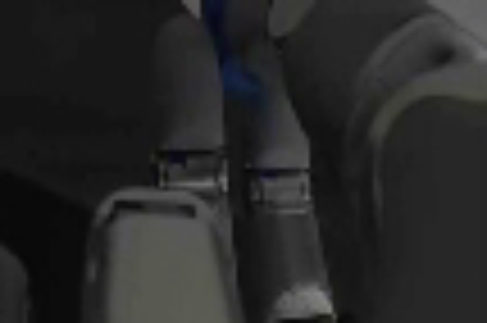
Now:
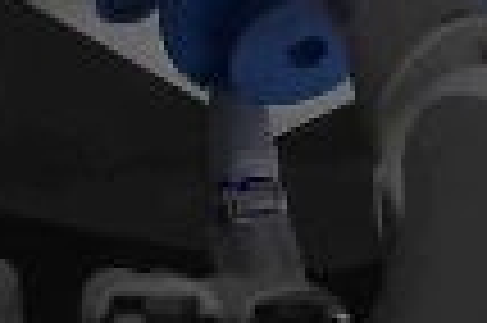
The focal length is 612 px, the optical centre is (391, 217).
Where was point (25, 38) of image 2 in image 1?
out of view
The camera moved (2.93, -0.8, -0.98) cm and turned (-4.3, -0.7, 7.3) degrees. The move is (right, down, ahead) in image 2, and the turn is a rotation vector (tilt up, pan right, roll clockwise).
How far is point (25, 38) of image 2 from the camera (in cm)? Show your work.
Match in image 1: out of view, so can't triangulate
Estimated depth: about 16.6 cm
